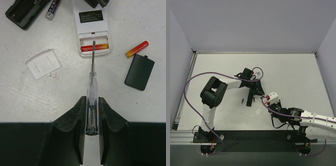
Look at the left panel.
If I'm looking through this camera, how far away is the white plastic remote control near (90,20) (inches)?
8.4 in
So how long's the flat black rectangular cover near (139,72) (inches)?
2.4 in
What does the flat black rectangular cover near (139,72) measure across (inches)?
1.5 in
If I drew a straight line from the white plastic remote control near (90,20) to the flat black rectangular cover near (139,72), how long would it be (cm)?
11.7 cm
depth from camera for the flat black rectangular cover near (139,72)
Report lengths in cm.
23.3 cm
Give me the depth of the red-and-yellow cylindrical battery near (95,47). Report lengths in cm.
21.7 cm
